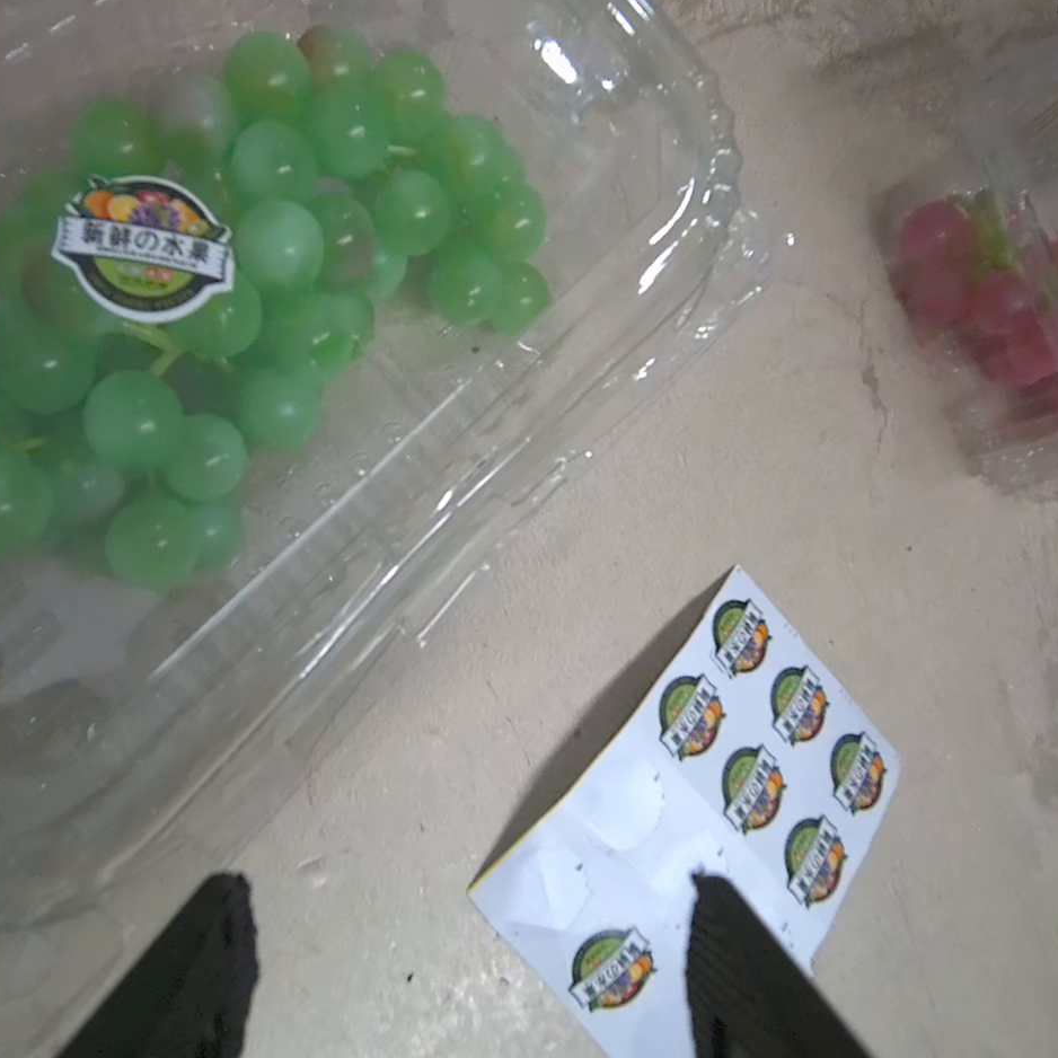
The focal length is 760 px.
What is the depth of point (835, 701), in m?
0.22
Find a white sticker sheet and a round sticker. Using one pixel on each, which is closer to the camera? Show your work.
White sticker sheet: at (729, 827), depth ≈ 20.2 cm
Round sticker: at (142, 246), depth ≈ 11.4 cm
Comparison: 11.4 < 20.2
Answer: round sticker
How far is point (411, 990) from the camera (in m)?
0.18
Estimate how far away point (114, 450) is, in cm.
14.9
